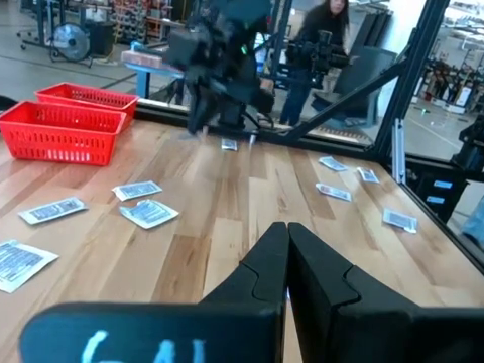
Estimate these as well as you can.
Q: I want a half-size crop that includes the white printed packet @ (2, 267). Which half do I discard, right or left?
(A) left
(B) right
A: B
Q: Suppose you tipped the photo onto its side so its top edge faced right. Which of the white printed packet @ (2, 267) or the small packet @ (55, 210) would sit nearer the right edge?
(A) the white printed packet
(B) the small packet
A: B
